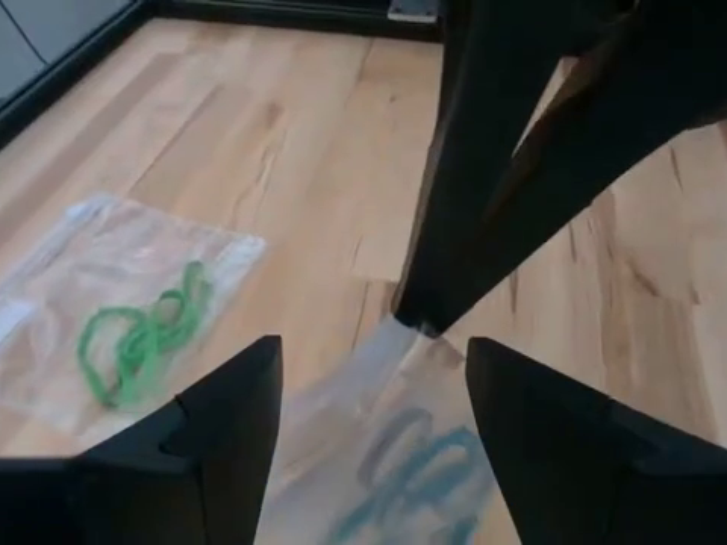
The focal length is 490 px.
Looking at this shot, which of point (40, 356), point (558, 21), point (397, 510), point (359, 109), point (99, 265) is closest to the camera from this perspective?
point (558, 21)

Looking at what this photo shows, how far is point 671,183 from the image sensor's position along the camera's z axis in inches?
14.91

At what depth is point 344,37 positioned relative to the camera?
0.527 meters

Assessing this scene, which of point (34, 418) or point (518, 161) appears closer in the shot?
point (518, 161)

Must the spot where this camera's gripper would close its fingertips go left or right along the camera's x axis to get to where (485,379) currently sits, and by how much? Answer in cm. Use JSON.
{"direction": "right", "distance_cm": 2.0}

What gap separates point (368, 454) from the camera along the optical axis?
0.242 m

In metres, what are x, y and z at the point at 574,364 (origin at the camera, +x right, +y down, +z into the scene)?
(0.117, 0.051, 0.280)

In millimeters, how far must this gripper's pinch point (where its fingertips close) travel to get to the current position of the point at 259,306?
203

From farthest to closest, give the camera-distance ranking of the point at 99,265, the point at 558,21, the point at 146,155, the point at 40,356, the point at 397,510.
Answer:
the point at 146,155 → the point at 99,265 → the point at 40,356 → the point at 397,510 → the point at 558,21

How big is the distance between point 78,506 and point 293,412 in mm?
230

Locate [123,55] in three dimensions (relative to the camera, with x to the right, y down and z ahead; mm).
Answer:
(-257, -232, 507)

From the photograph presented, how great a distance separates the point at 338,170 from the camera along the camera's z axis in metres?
0.385

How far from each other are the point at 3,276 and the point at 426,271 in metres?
0.337

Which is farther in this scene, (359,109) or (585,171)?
(359,109)

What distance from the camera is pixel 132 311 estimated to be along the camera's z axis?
0.295 metres

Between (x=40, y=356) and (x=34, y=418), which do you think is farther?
(x=40, y=356)

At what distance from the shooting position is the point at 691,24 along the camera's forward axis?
0.243 ft

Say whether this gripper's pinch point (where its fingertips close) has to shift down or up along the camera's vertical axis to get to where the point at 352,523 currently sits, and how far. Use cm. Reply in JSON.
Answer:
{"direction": "down", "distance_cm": 9.5}

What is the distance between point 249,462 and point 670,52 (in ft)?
0.302

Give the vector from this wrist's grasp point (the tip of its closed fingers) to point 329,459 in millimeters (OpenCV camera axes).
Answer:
(-20, 72, 129)

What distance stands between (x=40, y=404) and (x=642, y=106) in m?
0.299

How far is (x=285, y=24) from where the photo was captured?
0.538m

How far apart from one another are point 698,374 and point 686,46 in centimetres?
25.9

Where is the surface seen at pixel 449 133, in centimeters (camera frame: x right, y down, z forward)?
(1.4, -2.3, 8.3)

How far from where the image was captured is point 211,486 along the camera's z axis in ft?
0.204

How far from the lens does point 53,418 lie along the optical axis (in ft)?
0.824

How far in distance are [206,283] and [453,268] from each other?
248mm
